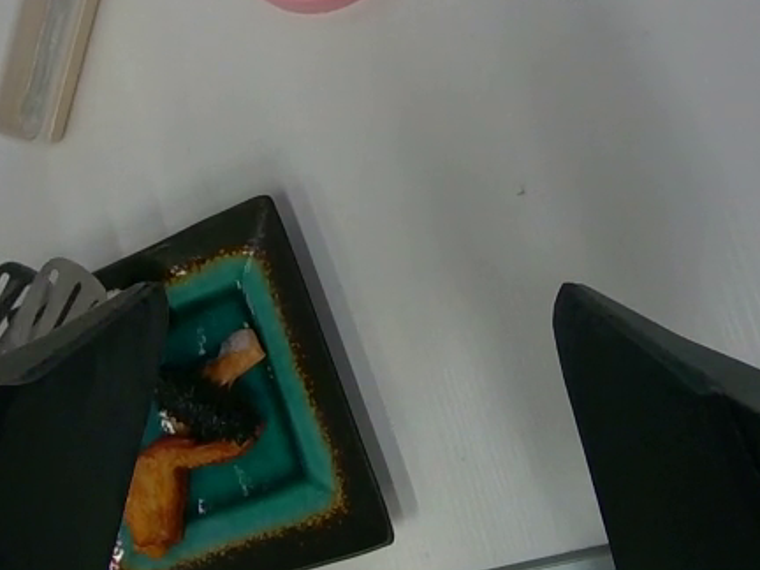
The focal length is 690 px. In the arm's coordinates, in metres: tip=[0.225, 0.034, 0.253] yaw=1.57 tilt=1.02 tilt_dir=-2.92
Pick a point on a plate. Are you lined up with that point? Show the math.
Plate: pixel (294, 505)
Where the gripper would land if lowered straight down: (511, 289)
Gap right in the picture ≈ -0.122 m
Gap up in the picture ≈ -0.121 m
Picture right, in the arm's axes = (cos(yaw), sin(yaw)) = (cos(1.57), sin(1.57)) = (0.001, 1.000)
Picture up, in the arm's axes = (-sin(yaw), cos(yaw)) = (-1.000, 0.001)
Move = gap right × picture right + gap up × picture up = -0.122 × (0.001, 1.000) + (-0.121) × (-1.000, 0.001) = (0.121, -0.122) m
New position = tip + move = (0.225, 0.034) + (0.121, -0.122) = (0.346, -0.088) m
Distance to move = √(0.121² + (-0.122)²) = 0.172 m
Lined up (within 0.02 m)? 0.172 ≥ 0.02, so no
